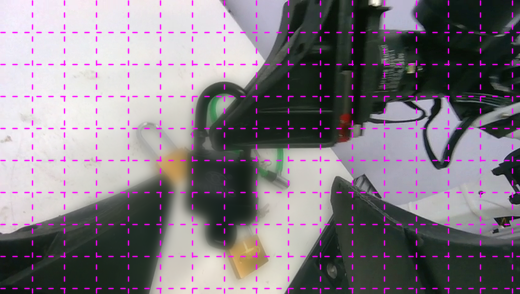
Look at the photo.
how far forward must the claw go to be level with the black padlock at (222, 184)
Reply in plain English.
The approach depth from the fingertips to the black padlock at (222, 184) is about 1.7 centimetres.
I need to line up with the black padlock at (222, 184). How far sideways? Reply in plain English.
The left/right gap between the gripper fingers and the black padlock at (222, 184) measures 2.0 centimetres to the left.
